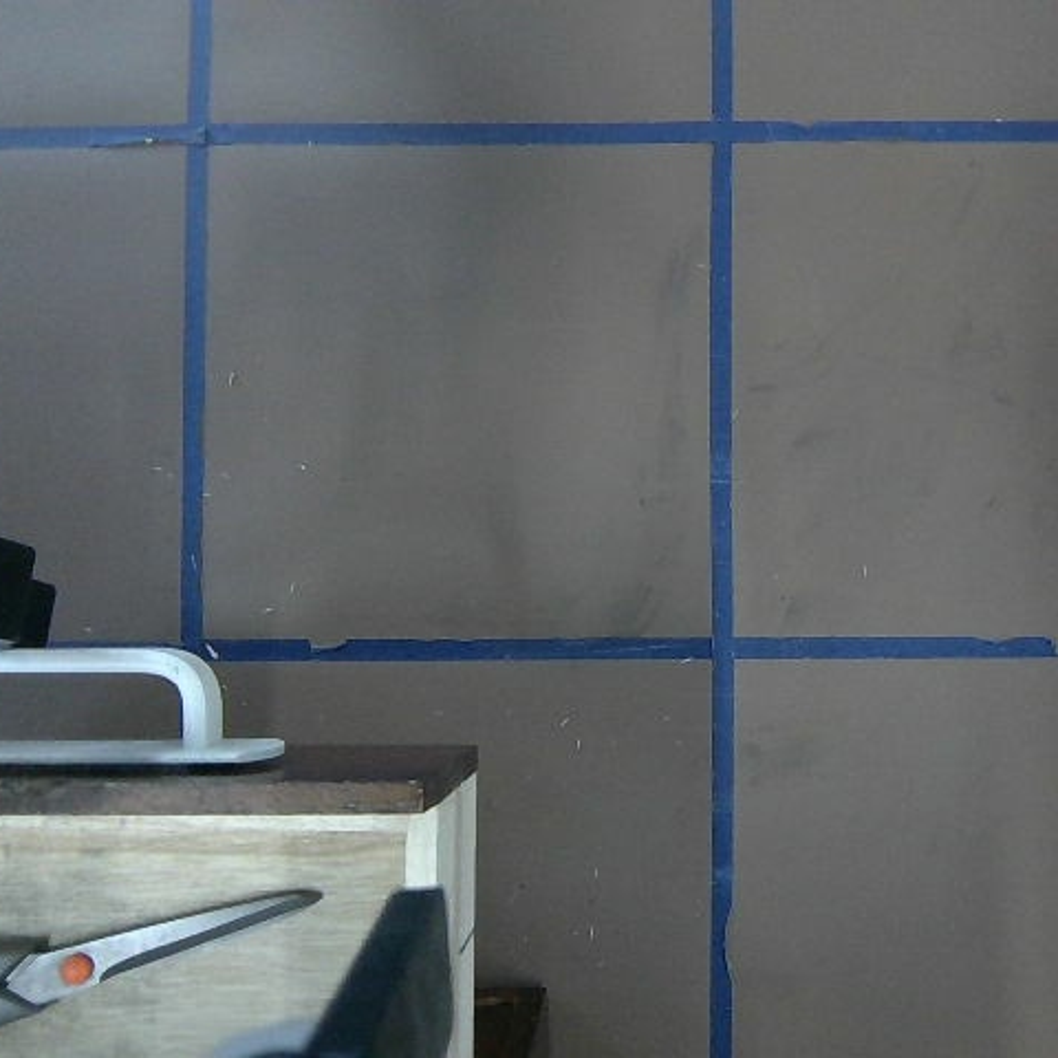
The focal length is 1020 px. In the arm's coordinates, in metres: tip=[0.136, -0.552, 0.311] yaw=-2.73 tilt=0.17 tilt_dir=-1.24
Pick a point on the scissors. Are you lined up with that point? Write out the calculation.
Scissors: at (18, 975)
Going straight down, the gripper lands at: (701, 704)
Offset right in the image ~ -0.195 m
Offset up in the image ~ -0.052 m
Image right, in the arm's axes = (cos(yaw), sin(yaw)) = (cos(-2.73), sin(-2.73)) = (-0.916, -0.400)
Image up, in the arm's axes = (-sin(yaw), cos(yaw)) = (0.400, -0.916)
Move = offset right * image right + offset up * image up = -0.195 * (-0.916, -0.400) + (-0.052) * (0.400, -0.916) = (0.158, 0.126) m
Goal = tip + move = (0.136, -0.552) + (0.158, 0.126) = (0.294, -0.426) m
Distance to move = sqrt(0.158**2 + 0.126**2) = 0.202 m
Lined up (within 0.02 m)? 0.202 >= 0.02, so no
